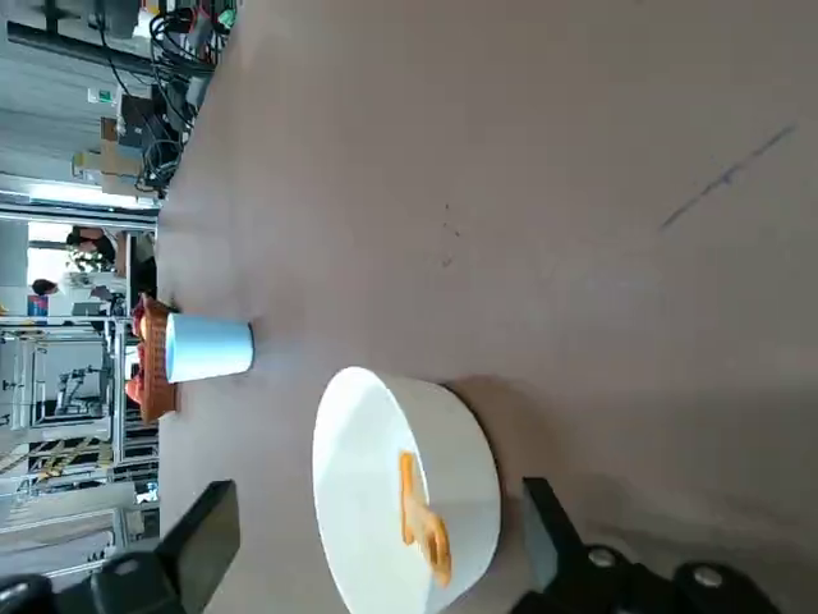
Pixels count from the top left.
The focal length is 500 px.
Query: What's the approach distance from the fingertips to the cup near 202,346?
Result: 36.2 cm
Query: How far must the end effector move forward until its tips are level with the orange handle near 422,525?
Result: 3.1 cm
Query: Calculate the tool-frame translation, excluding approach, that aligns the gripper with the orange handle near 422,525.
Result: Right by 1.3 cm and down by 3.2 cm
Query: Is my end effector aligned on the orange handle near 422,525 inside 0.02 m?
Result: No
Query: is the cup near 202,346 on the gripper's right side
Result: No
